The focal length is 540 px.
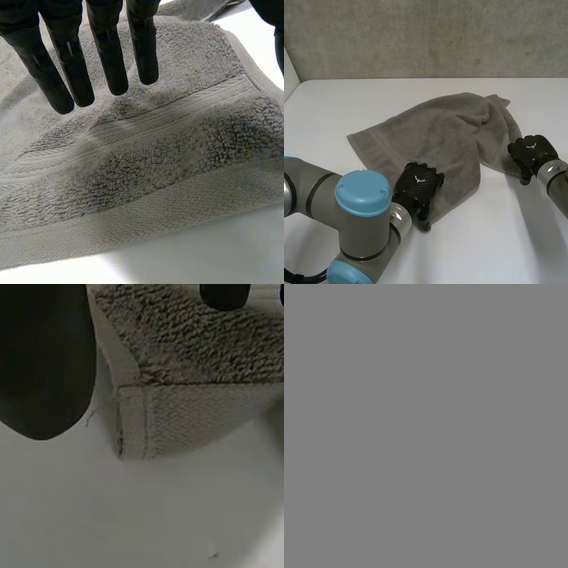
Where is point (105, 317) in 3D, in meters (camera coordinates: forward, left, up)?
(0.158, 0.010, 0.031)

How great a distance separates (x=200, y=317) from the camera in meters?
0.167

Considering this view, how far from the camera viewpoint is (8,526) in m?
0.120

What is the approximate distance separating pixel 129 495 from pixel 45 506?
0.067 feet

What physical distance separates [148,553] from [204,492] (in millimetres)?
25

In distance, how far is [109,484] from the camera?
0.443 feet

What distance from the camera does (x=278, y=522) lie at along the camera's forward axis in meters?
0.149

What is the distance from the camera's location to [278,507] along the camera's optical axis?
15.2 cm

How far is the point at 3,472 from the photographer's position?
12.7cm

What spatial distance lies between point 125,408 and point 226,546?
0.044m

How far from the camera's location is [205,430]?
15.5cm

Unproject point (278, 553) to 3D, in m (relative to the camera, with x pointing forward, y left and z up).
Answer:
(0.143, -0.037, -0.035)

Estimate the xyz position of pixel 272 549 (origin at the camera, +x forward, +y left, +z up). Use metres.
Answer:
(0.143, -0.035, -0.034)

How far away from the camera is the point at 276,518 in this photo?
15.0cm

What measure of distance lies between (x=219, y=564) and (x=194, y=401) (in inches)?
1.74

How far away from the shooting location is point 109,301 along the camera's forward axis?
163 mm
